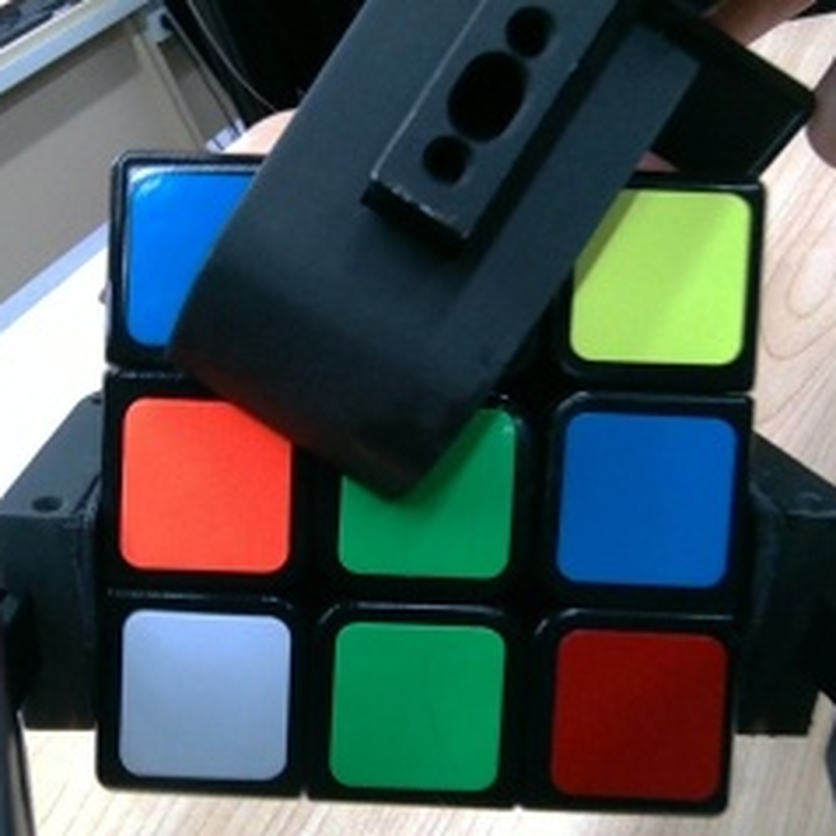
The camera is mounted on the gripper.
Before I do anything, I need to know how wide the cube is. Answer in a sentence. The span of the cube from edge to edge is 1.6 centimeters.
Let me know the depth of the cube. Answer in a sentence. The estimated depth of the cube from the camera is 7.4 centimeters.
